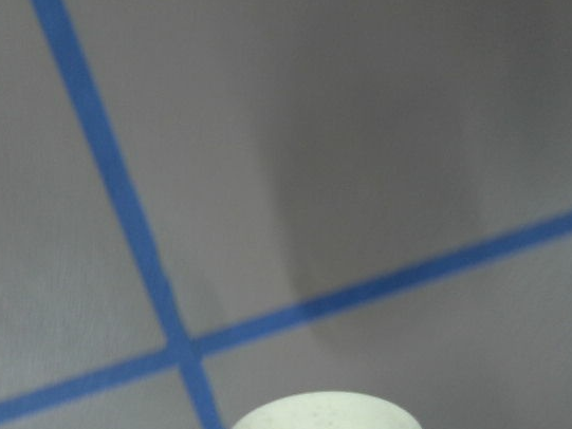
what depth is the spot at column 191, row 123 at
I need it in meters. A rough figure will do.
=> 0.18 metres
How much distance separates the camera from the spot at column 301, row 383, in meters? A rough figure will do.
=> 0.22 metres
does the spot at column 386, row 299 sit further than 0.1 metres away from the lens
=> yes
